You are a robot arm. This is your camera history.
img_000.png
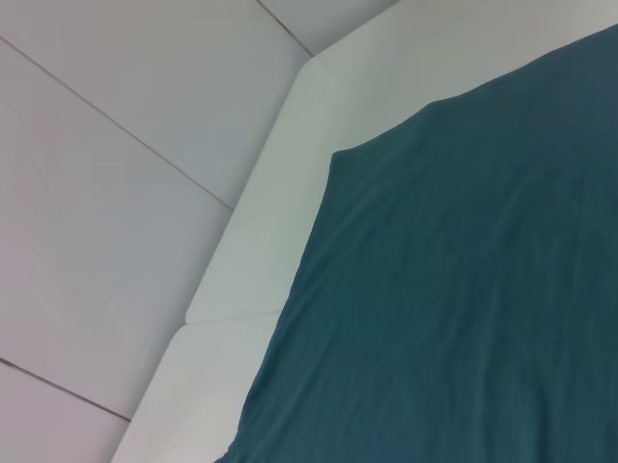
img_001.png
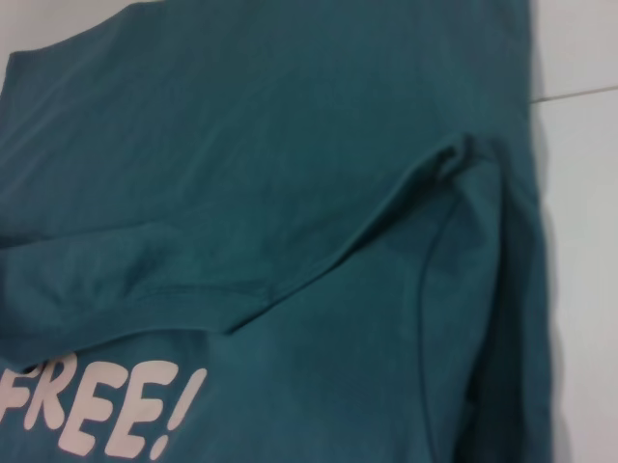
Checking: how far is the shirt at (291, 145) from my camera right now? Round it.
15 in.
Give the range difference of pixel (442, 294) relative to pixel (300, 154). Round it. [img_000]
-17 in.
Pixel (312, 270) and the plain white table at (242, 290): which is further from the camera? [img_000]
The plain white table at (242, 290).
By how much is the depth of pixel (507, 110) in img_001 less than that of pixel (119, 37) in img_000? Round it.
25 in.
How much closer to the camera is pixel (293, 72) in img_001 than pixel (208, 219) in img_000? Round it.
23 in.
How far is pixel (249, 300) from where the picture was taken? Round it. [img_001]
13 in.
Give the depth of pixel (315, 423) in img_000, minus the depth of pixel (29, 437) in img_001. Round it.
7 in.
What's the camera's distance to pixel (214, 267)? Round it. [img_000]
37 in.
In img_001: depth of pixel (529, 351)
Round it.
10 in.
